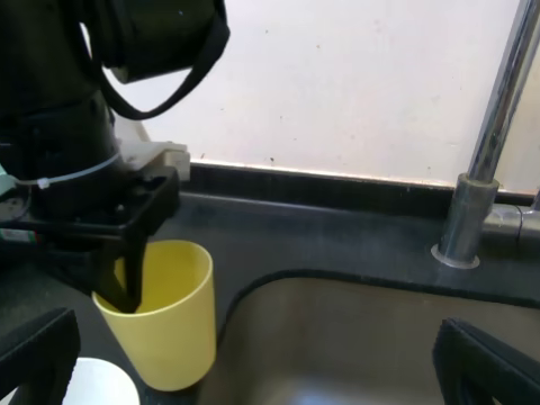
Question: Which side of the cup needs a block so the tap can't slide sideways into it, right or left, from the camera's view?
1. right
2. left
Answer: 1. right

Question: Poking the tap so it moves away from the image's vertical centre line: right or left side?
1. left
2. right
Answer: 1. left

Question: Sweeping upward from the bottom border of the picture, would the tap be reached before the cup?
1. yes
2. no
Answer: 2. no

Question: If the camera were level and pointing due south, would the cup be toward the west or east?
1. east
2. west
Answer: 1. east

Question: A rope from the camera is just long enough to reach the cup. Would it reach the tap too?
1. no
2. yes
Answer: 1. no

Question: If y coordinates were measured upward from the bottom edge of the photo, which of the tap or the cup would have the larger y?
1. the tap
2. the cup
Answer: 1. the tap

